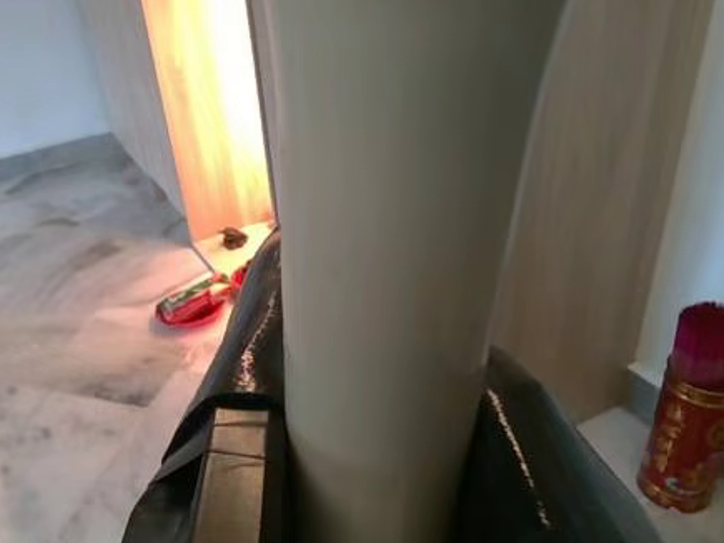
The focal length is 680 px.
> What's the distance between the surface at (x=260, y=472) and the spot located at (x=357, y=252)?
2.2 cm
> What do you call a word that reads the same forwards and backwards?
A palindrome
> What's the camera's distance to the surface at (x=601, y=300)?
99.0 cm
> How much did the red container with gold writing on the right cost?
The photo can't show what it cost.
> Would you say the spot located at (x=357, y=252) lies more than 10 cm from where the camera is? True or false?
False
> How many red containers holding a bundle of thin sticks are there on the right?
Just one
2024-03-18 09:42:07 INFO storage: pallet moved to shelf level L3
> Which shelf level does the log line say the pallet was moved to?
L3
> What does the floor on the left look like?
Grey and white, marble-like
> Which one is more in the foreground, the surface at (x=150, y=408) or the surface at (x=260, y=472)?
The surface at (x=260, y=472)
